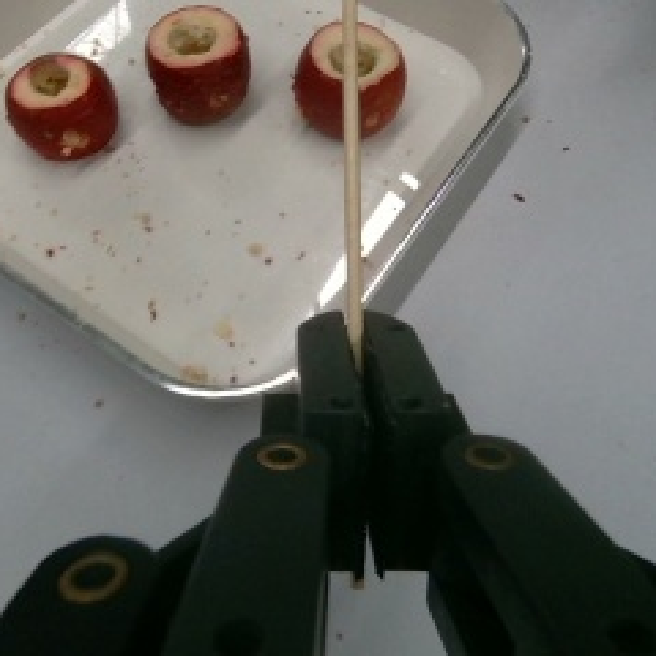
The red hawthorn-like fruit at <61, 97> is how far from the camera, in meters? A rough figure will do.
0.16

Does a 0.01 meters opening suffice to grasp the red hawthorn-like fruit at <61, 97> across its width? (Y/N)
N

